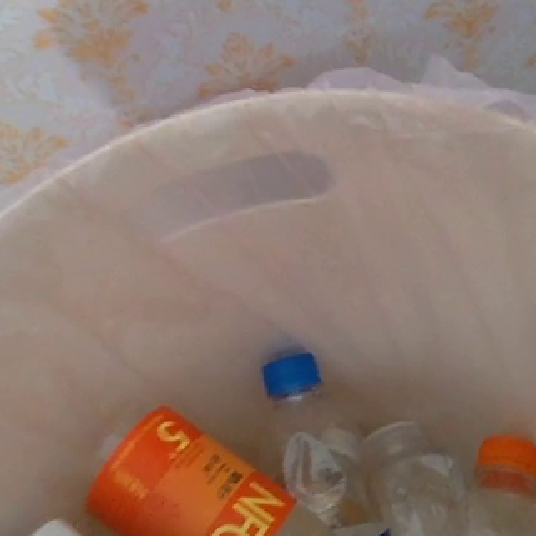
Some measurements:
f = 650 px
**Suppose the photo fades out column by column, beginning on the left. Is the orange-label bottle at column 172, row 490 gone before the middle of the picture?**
yes

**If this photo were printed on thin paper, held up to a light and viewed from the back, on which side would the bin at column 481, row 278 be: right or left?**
left

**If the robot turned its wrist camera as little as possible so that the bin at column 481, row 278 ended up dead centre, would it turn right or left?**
right

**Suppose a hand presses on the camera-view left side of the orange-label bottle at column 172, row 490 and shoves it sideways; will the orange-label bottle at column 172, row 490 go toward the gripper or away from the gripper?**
toward the gripper

